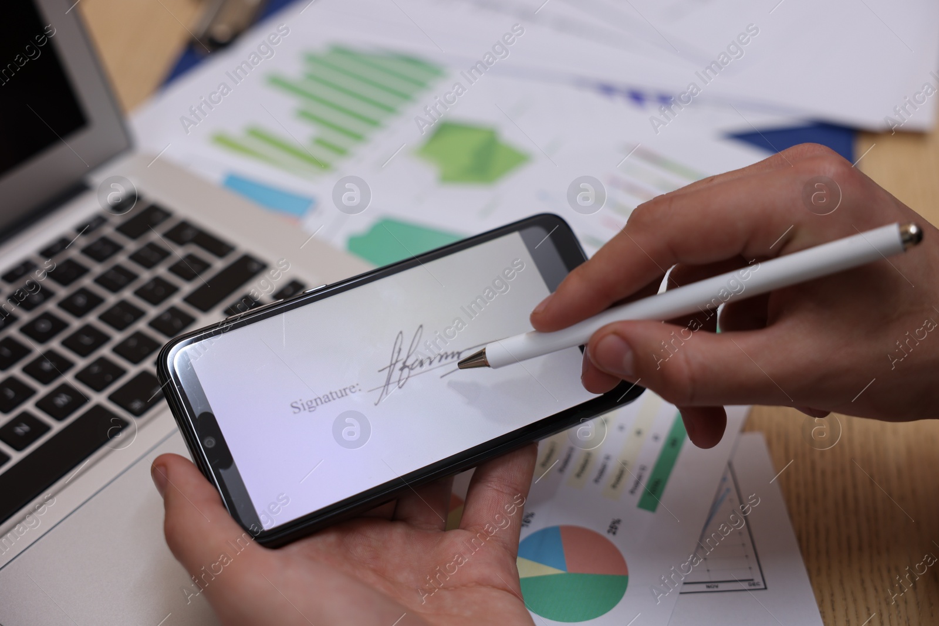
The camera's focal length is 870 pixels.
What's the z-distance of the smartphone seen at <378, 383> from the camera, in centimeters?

Approximately 29.0 cm.

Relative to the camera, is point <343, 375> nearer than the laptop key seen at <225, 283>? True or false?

True.

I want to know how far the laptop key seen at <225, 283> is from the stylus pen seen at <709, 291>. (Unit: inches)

Approximately 7.3 in.

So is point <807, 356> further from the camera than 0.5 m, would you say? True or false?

False.

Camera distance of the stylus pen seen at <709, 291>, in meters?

Approximately 0.256 m.

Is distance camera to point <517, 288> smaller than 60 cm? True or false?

True.

